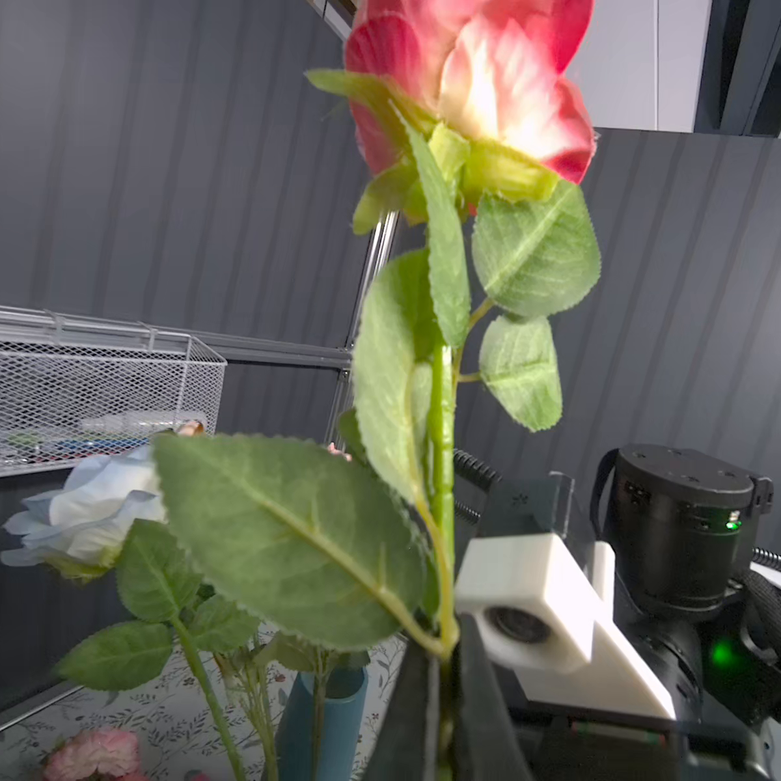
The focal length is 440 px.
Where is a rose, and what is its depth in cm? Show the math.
Position in the image: (73, 524)
Endpoints: (63, 486), (114, 560)
Apparent size = sqrt((114 - 63)^2 + (560 - 486)^2) = 90 px
True size ≈ 4.4 cm
Distance from the camera = focal length * true size / apparent size = 440 * 4.4 / 90 = 21.5 cm
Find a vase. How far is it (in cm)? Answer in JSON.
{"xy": [347, 685], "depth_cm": 45.5}
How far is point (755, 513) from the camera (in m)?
0.205
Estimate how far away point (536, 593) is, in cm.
10.4
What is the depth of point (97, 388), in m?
0.490
